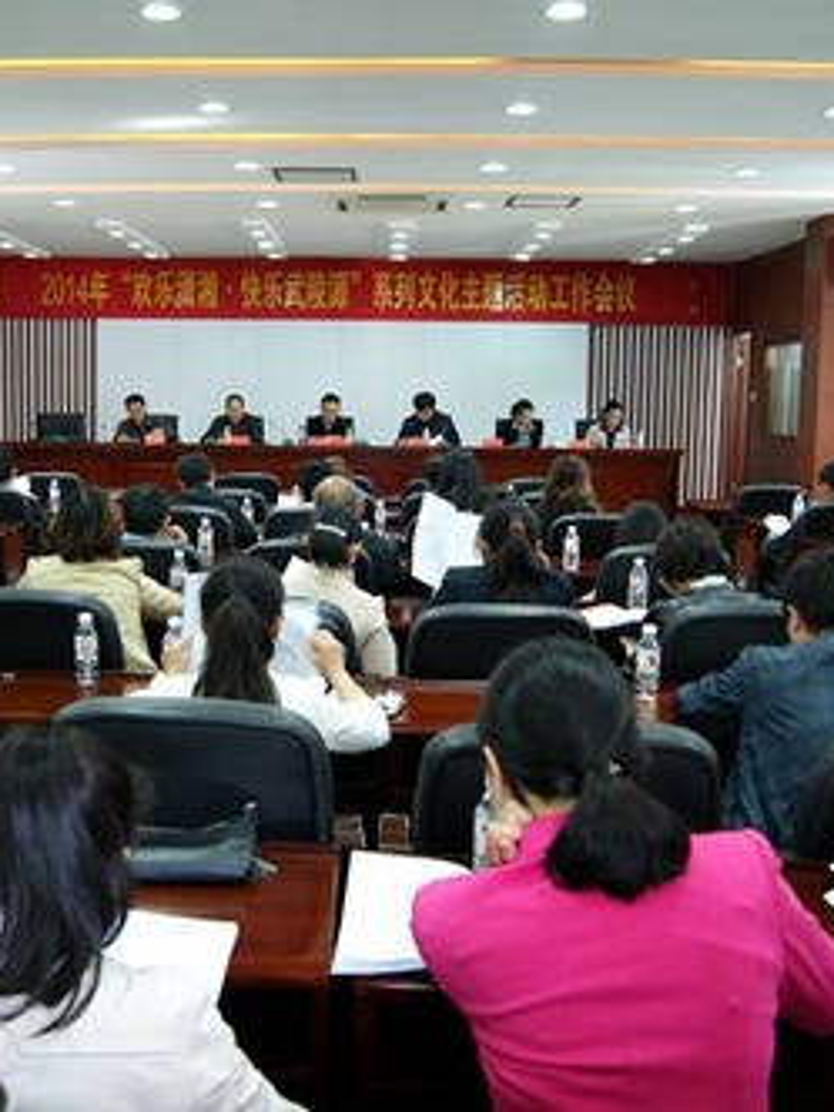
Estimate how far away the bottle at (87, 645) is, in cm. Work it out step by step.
Edges: (84, 610), (87, 688)
Real span: about 23.4 cm
Span in pixels = sqrt((87 - 84)^2 + (688 - 610)^2) = 78 px
Focal length: about 1250 px
Depth = focal length * real span / span in pixels = 1250 * 23.4 / 78 = 375.0 cm
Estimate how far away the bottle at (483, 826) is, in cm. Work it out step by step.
Edges: (485, 785), (479, 869)
Real span: about 14.7 cm
Span in pixels = sqrt((485 - 479)^2 + (869 - 785)^2) = 84 px
Depth = focal length * real span / span in pixels = 1250 * 14.7 / 84 = 218.8 cm
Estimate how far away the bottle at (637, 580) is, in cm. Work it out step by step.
Edges: (640, 556), (637, 610)
Real span: about 19.1 cm
Span in pixels = sqrt((640 - 637)^2 + (610 - 556)^2) = 54 px
Depth = focal length * real span / span in pixels = 1250 * 19.1 / 54 = 442.1 cm
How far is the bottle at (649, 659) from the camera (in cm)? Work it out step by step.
Edges: (649, 622), (646, 695)
Real span: about 20.9 cm
Span in pixels = sqrt((649 - 646)^2 + (695 - 622)^2) = 73 px
Depth = focal length * real span / span in pixels = 1250 * 20.9 / 73 = 357.9 cm
